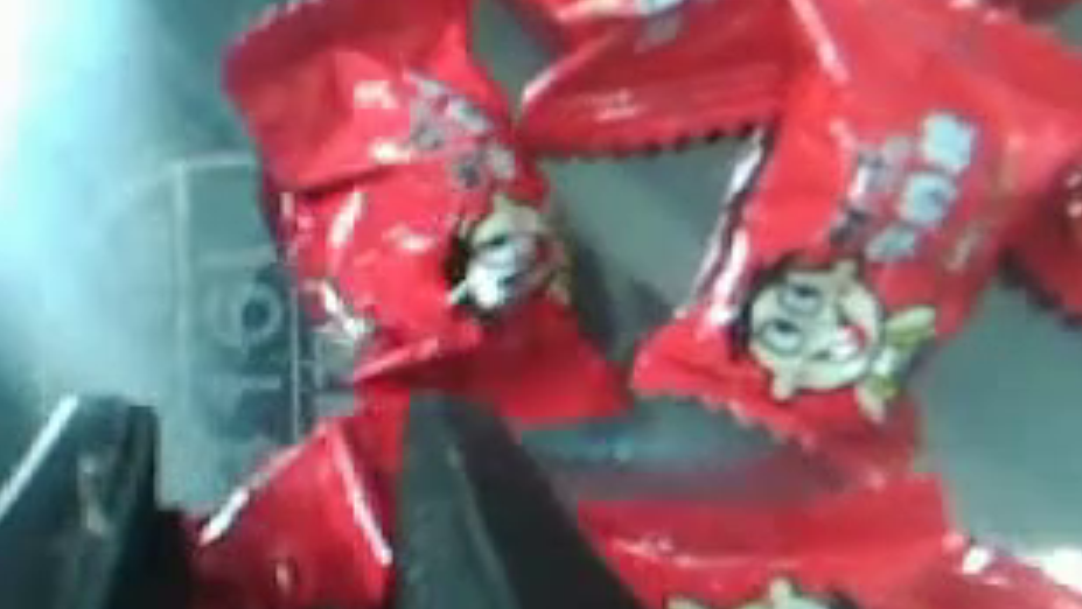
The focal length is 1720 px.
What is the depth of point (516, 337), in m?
0.15
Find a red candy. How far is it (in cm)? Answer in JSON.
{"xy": [933, 120], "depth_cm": 13.9}
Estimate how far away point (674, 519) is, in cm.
14.7
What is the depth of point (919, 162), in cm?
13.9
